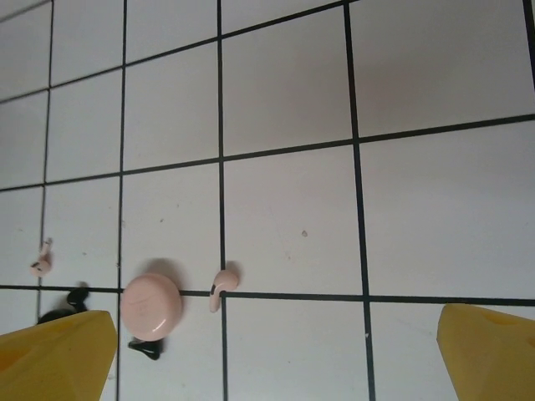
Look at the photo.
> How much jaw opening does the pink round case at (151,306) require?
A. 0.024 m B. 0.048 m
B.
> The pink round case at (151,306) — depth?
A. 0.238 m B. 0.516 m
A.
